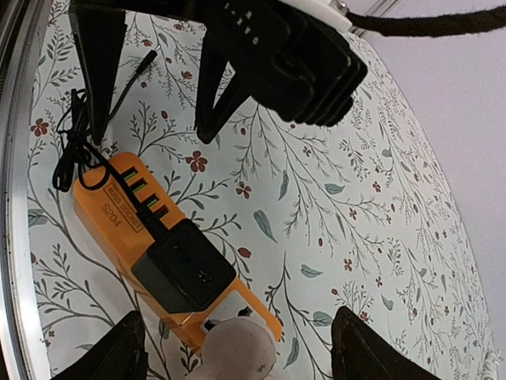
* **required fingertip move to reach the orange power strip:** 74 mm to the left, then 4 mm up, then 69 mm forward
